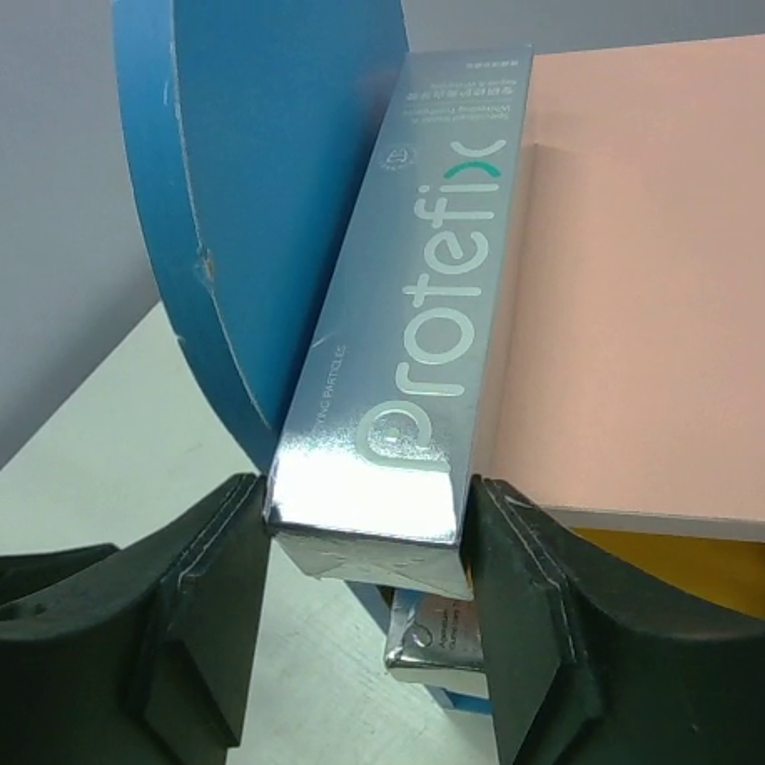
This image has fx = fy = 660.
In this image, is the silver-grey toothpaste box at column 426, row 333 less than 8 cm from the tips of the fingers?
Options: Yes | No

Yes

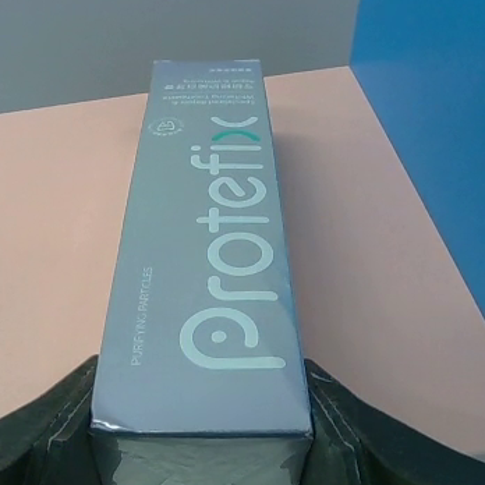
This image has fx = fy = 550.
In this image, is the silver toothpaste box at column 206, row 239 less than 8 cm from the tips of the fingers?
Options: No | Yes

Yes

